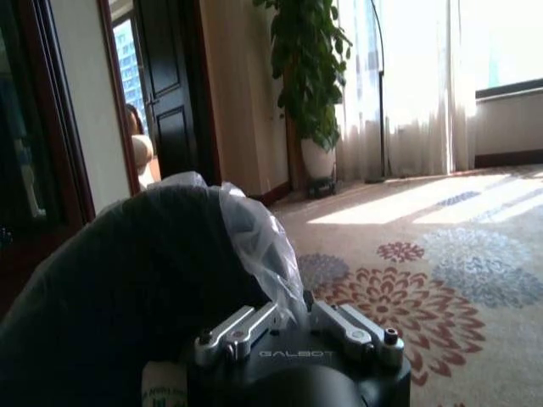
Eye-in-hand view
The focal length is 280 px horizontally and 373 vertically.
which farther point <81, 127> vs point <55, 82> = point <81, 127>
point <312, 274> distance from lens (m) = 1.29
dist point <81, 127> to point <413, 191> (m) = 2.34
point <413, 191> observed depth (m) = 2.25
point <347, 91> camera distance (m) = 2.94
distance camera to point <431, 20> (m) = 2.47
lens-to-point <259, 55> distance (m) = 2.56
